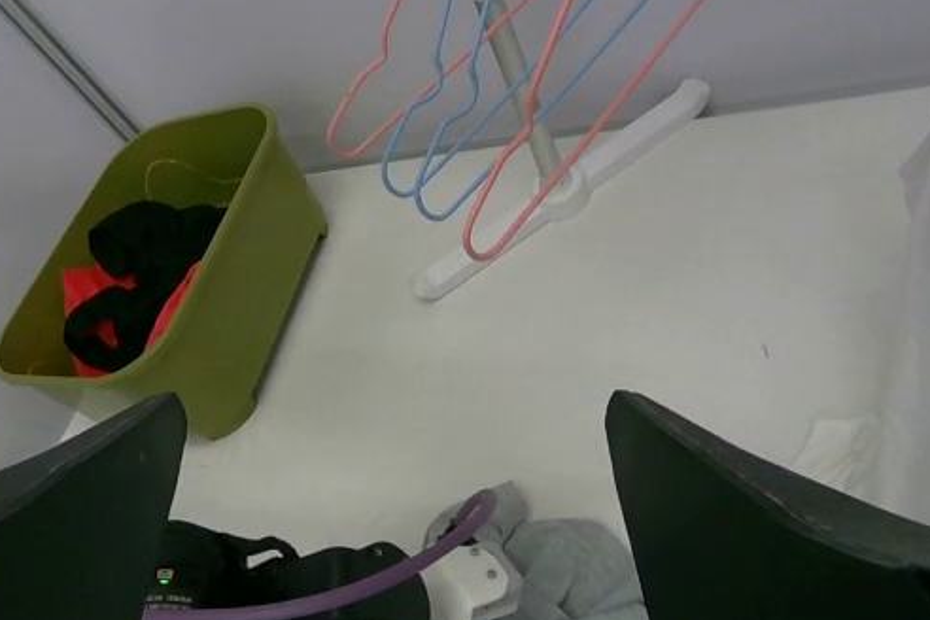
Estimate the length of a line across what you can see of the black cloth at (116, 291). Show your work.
Real size ≈ 19.8 cm
Edge pixels: (76, 356), (169, 207)
Apparent size = √((169 − 76)² + (356 − 207)²) = 176 px
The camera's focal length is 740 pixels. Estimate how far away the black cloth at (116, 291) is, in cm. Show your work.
Depth = focal length × real size ÷ apparent size = 740 × 19.8 ÷ 176 = 83.2 cm
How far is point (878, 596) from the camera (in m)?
0.07
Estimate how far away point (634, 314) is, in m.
0.68
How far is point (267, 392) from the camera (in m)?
0.83
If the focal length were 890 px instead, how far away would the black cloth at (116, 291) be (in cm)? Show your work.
Depth = focal length × real size ÷ apparent size = 890 × 19.8 ÷ 176 = 100.1 cm
